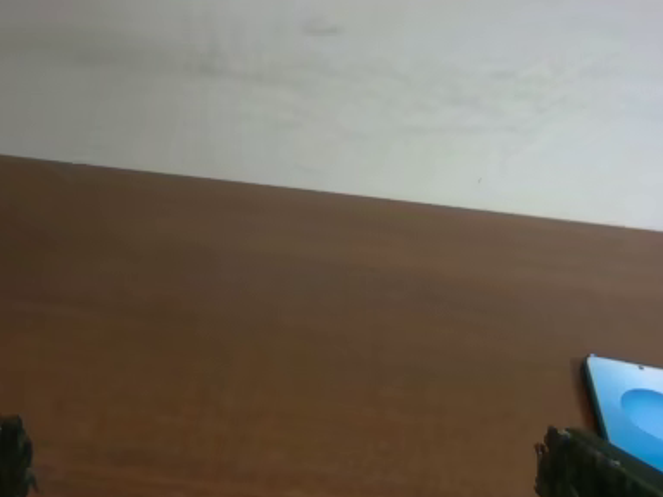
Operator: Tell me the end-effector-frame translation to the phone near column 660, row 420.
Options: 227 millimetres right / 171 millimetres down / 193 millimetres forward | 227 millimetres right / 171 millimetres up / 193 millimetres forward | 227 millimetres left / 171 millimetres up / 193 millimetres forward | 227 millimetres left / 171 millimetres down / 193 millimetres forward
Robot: 227 millimetres right / 171 millimetres down / 193 millimetres forward
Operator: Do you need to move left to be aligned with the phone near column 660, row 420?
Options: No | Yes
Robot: No
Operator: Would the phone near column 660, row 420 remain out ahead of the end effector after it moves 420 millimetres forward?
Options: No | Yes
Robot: No
